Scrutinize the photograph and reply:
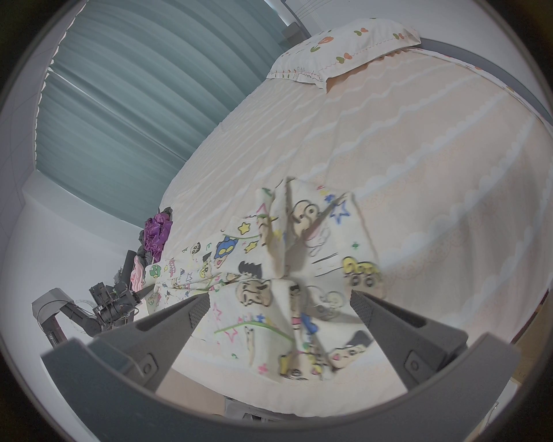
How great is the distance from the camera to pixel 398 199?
125 millimetres

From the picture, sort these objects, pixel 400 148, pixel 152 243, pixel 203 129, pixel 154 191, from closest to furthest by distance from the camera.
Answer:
pixel 400 148 < pixel 152 243 < pixel 203 129 < pixel 154 191

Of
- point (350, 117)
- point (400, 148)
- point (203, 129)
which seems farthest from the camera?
point (203, 129)

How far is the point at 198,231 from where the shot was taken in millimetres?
379

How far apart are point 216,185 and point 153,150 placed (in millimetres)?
1554

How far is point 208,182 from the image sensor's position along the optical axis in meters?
0.49

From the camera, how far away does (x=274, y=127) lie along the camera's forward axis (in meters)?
0.36

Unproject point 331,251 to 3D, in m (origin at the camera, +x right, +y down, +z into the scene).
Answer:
(0.058, 0.031, 0.149)

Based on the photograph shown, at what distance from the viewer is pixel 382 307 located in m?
0.06

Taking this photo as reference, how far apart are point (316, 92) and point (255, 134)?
0.21 meters

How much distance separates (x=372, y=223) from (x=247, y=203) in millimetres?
219

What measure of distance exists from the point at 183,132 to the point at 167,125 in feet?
0.62

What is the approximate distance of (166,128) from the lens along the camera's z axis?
1126mm

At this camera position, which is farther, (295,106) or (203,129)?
(203,129)

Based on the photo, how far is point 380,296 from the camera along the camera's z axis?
105 mm

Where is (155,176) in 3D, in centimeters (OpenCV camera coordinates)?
(-146.7, -55.0, 147.3)

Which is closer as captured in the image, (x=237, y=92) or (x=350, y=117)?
(x=350, y=117)

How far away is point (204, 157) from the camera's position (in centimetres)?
74.5

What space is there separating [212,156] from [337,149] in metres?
0.61

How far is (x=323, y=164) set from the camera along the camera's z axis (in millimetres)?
205

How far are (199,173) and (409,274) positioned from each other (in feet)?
2.53

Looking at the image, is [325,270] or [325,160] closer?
[325,270]

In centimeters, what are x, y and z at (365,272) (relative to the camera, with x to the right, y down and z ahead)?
(8.2, 4.7, 12.1)
